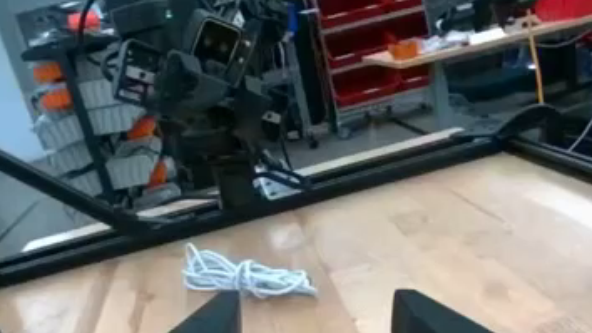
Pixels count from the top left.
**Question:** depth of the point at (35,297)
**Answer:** Somewhere near 59.1 cm.

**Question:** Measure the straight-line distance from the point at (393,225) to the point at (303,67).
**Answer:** I'd say 342.0 cm.

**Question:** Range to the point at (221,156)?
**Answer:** 66.9 cm or so.

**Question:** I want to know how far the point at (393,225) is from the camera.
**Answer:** 56.8 cm, roughly.

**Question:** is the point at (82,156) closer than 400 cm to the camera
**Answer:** yes

